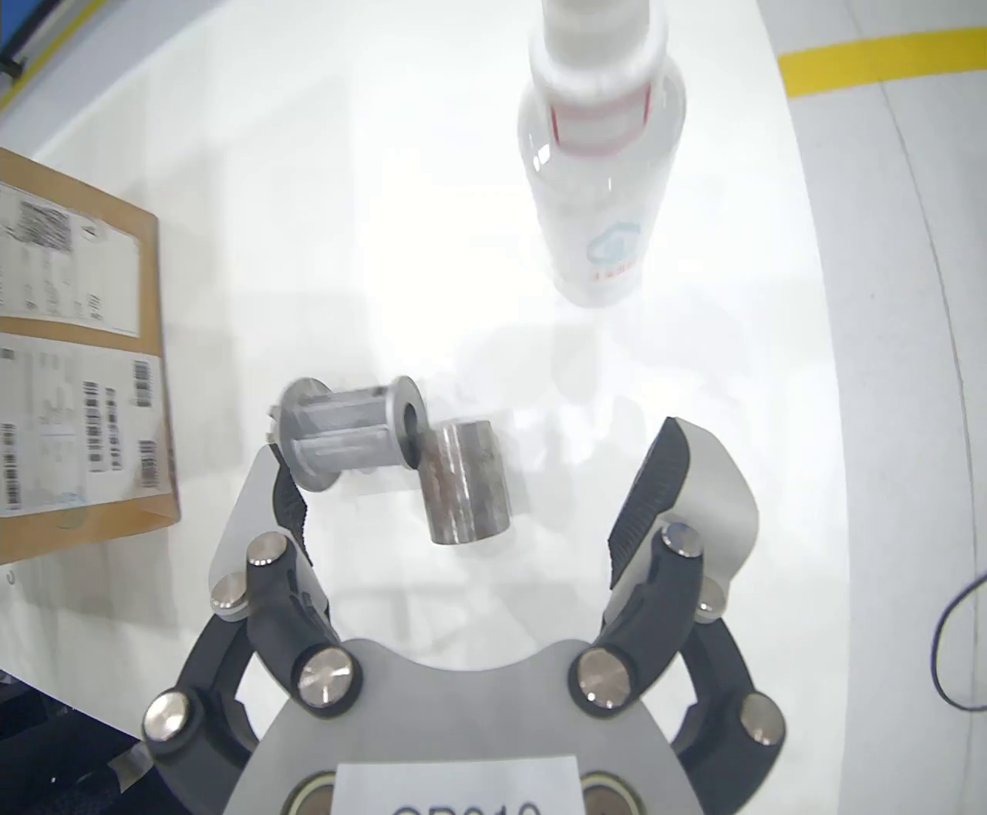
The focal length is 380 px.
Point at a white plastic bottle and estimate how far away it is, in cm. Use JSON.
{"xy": [601, 170], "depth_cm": 8.2}
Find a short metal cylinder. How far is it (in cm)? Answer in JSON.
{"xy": [466, 486], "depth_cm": 17.0}
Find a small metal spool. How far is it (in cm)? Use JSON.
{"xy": [347, 435], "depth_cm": 16.9}
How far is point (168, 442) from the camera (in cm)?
26.9
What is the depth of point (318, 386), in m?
0.199
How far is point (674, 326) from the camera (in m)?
0.169
